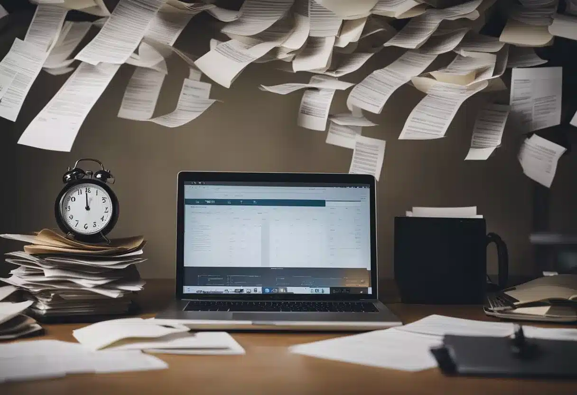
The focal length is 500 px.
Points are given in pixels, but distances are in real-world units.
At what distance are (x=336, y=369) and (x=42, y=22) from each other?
2.77 ft

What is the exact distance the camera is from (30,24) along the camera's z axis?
1005 mm

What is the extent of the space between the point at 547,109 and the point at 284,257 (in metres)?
0.61

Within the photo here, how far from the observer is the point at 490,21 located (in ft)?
3.50

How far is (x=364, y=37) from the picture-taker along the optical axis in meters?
1.04

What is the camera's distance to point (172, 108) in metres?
1.11

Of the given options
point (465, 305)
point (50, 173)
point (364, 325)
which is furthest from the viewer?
point (50, 173)

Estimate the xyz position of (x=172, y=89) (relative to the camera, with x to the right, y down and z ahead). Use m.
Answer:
(-0.26, -0.24, 1.11)

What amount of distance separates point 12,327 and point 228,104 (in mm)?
626

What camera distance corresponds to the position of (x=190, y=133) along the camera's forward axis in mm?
1117

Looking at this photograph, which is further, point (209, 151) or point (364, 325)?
point (209, 151)

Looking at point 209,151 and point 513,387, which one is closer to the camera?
point 513,387

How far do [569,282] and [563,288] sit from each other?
5 centimetres

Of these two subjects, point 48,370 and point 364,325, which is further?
point 364,325

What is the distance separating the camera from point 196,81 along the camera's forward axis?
1.07 m

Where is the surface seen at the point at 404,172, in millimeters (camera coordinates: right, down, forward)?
(261, -57, 1130)

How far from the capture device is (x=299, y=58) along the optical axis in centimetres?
101

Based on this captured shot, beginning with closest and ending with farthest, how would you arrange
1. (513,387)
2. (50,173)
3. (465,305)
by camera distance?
(513,387), (465,305), (50,173)

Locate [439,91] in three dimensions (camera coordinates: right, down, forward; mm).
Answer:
(297, -208, 994)

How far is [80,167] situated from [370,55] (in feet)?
2.20

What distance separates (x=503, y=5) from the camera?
3.40 ft

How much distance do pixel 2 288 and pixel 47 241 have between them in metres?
0.13

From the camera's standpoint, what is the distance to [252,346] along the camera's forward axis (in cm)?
67
